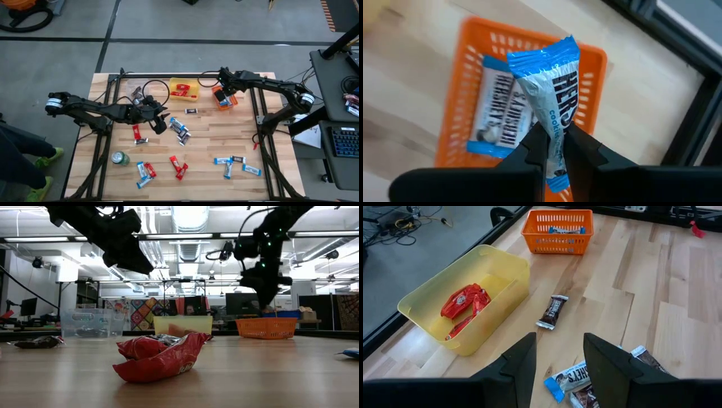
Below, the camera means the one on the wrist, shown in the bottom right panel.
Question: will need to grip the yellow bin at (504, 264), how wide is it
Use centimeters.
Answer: Best guess: 13.8 centimeters.

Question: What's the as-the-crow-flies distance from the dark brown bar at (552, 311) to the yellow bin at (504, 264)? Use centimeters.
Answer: 13.6 centimeters or so.

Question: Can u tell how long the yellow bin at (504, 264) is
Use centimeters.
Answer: 19.6 centimeters.

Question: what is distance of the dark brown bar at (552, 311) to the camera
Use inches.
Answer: That's 12.2 inches.

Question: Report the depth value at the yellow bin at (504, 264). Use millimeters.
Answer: Roughly 353 millimeters from the viewpoint.

